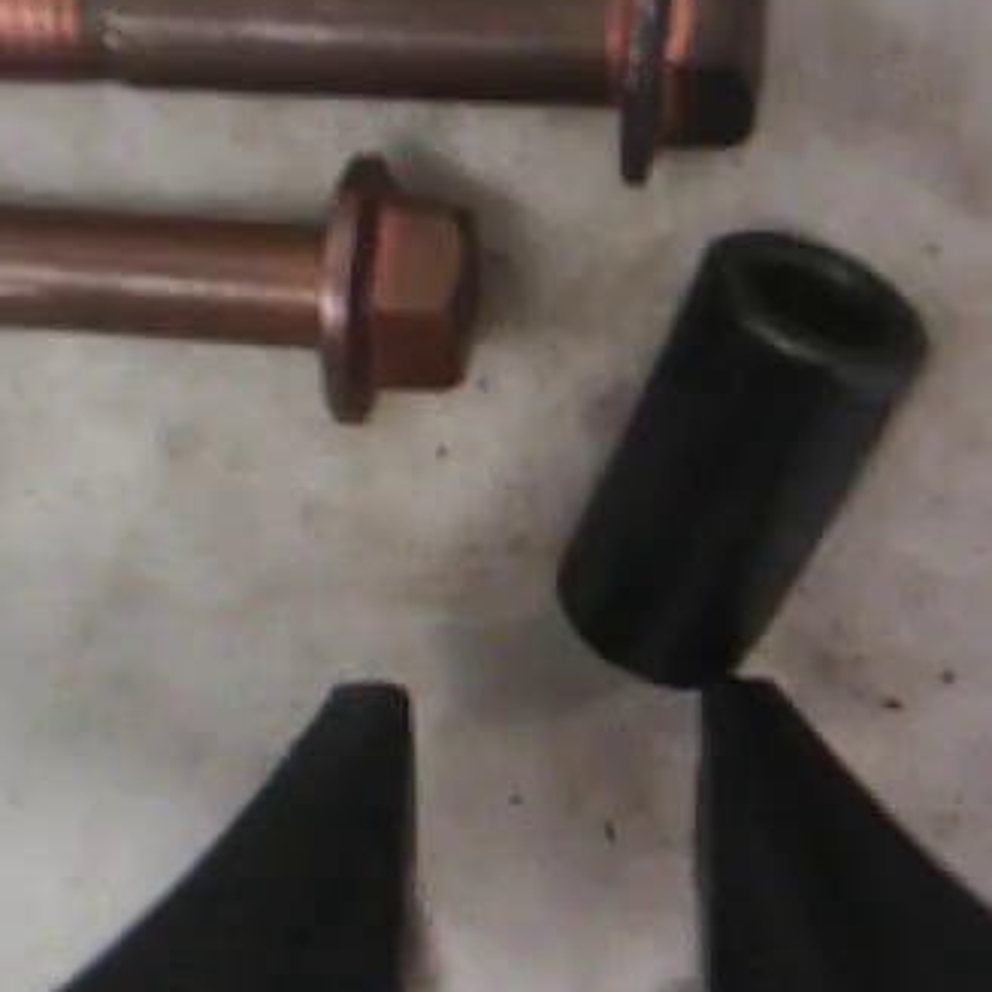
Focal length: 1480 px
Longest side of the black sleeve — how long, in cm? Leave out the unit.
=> 4.0
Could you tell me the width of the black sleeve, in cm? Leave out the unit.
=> 1.9
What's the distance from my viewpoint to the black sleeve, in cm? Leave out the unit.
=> 11.9
